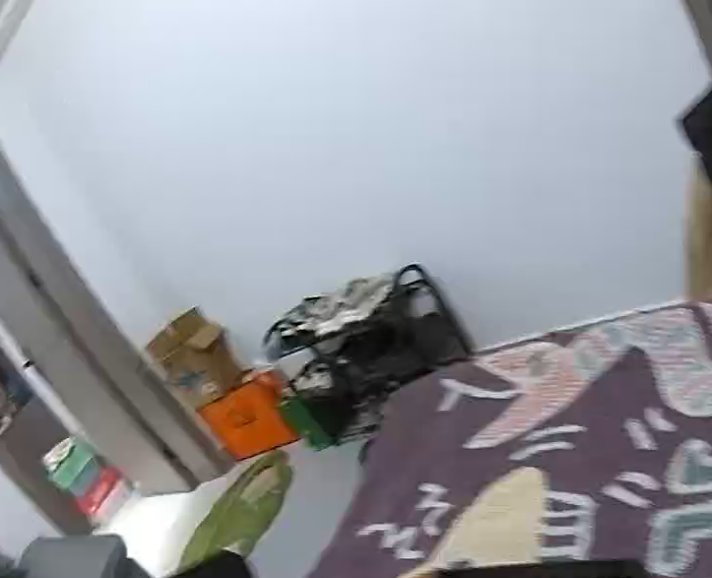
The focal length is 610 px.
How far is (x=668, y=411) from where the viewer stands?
13.63 inches

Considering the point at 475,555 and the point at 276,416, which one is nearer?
the point at 475,555

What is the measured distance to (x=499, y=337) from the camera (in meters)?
2.001

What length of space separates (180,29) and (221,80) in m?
0.263

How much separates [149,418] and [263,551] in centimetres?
112.2

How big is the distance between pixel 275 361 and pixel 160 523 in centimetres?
125.8

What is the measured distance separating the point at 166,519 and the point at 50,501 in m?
0.938

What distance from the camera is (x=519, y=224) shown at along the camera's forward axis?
1.763 metres

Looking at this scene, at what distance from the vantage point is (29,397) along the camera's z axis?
336.0 centimetres

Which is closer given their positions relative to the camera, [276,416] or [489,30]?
[489,30]

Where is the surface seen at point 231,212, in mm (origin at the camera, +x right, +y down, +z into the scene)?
(-466, -299, 2230)

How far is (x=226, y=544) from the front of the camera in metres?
2.167

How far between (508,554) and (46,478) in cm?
357.5

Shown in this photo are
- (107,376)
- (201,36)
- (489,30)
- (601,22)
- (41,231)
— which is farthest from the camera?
(107,376)

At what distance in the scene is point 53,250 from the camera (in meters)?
2.553

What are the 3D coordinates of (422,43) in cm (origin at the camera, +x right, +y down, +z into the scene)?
(14.0, -70.2, 162.8)

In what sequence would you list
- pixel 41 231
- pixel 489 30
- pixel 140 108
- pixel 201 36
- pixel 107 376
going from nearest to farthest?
1. pixel 489 30
2. pixel 201 36
3. pixel 140 108
4. pixel 41 231
5. pixel 107 376

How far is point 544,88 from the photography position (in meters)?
1.539

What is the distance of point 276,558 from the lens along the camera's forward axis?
6.100ft

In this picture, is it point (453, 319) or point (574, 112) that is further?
point (453, 319)

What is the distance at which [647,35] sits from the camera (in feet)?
4.399

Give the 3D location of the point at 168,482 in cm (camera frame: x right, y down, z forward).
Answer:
(-102.5, 93.2, 299.9)

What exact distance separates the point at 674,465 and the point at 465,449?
17.3 cm
